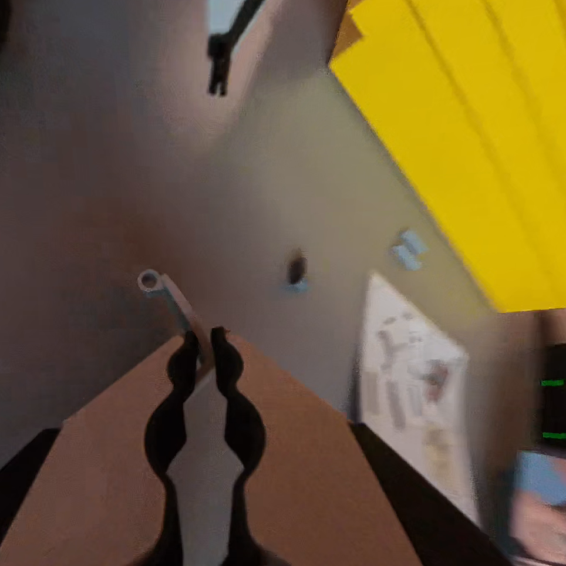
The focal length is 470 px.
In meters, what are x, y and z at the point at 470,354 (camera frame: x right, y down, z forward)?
(0.138, 0.061, 0.379)

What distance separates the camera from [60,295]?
0.462 ft

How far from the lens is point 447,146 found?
317 mm

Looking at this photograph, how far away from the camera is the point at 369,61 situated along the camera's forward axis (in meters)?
0.288

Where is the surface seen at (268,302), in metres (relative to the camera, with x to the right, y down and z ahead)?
(-0.008, 0.012, 0.215)

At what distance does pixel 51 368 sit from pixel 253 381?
2.69 inches

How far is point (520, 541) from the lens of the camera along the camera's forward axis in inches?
12.17

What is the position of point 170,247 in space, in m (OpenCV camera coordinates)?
(-0.044, -0.011, 0.180)

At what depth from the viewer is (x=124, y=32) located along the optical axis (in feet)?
0.623

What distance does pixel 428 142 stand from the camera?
0.319 m

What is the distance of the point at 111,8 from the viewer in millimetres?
188

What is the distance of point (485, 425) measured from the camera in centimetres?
37.9

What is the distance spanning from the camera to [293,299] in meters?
0.230
